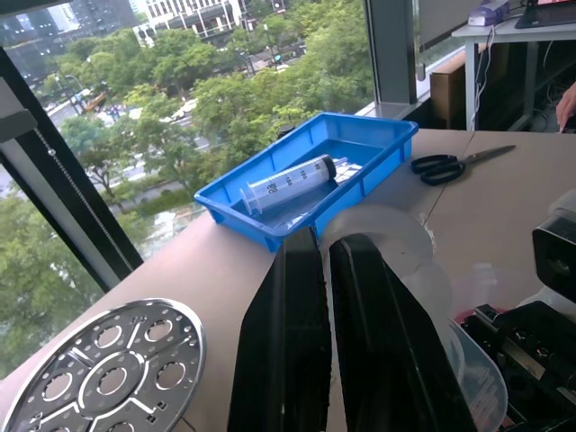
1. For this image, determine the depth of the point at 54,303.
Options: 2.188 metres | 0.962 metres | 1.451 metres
0.962 metres
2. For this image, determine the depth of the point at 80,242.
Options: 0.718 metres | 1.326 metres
0.718 metres
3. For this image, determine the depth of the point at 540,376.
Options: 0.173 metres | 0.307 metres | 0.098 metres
0.173 metres
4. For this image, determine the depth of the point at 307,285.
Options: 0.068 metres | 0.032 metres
0.068 metres
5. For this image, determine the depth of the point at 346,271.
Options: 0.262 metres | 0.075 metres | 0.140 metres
0.075 metres
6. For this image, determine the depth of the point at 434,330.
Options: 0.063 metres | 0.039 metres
0.063 metres
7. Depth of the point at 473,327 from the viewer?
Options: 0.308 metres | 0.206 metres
0.206 metres
